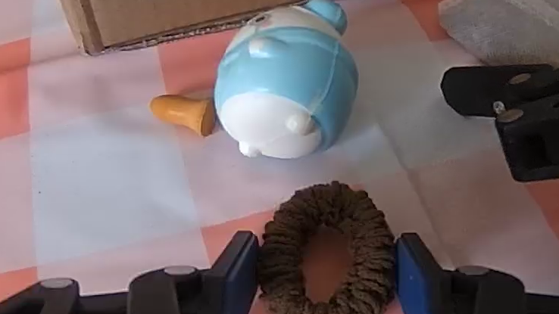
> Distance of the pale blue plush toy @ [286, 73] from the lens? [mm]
roughly 160 millimetres
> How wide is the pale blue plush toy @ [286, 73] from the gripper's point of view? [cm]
roughly 4 centimetres
